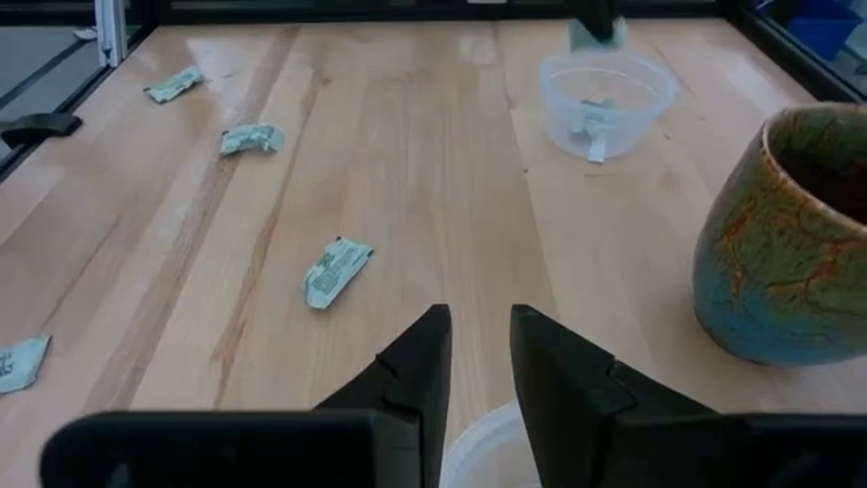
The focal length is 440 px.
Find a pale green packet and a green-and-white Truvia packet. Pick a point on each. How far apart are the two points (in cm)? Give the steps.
Pale green packet: pixel (251, 136), depth: about 37.1 cm
Green-and-white Truvia packet: pixel (179, 83), depth: about 44.3 cm
Gap in the image plane: about 12.7 cm
Depth gap = 44.3 - 37.1 = 7.2 cm
Distance = sqrt(gap in the image plane^2 + depth gap^2) = sqrt(12.7^2 + 7.2^2) = 14.6 cm
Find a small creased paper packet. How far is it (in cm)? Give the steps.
Location: (342, 262)
Opposite edges: (306, 303), (355, 243)
Size in pixels = sqrt((355 - 306)^2 + (303 - 243)^2) = 77 px
Actual size: about 5.2 cm
Depth = focal length * actual size / size in pixels = 440 * 5.2 / 77 = 29.7 cm
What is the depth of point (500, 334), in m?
0.254
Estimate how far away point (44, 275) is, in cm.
28.3
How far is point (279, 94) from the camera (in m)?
0.435
